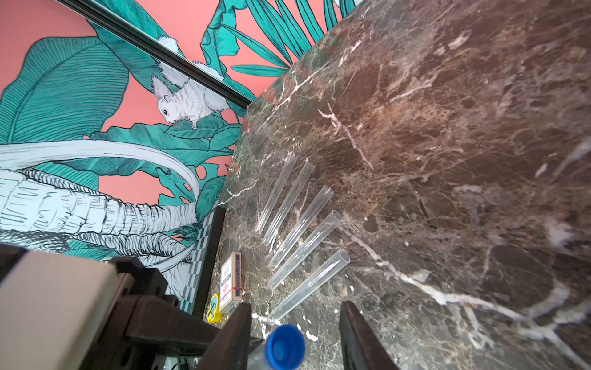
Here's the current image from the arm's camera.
Point (x=258, y=145) sits 0.53 metres from the camera.
The range from the camera to point (x=224, y=250) is 0.51 metres.
From the look of it, point (x=537, y=96) is 0.13 metres from the camera.
The picture puts point (x=109, y=208) at a depth of 0.57 metres.
The nearer to the camera, of point (x=218, y=349) and point (x=373, y=176), is point (x=218, y=349).
The real-world distance between point (x=258, y=145) and point (x=224, y=250) is approximately 0.26 metres.
The camera is separated from point (x=117, y=230) by 0.58 metres.
